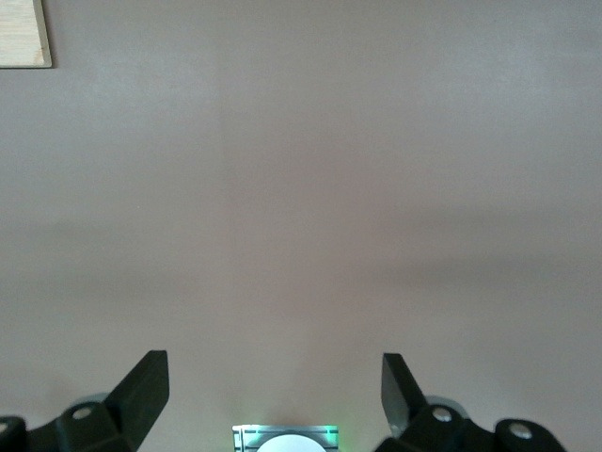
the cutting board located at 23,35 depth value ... 493 mm
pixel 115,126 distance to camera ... 536 mm
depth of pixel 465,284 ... 591 mm
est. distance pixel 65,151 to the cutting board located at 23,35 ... 157 mm
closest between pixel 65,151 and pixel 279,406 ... Pixel 65,151
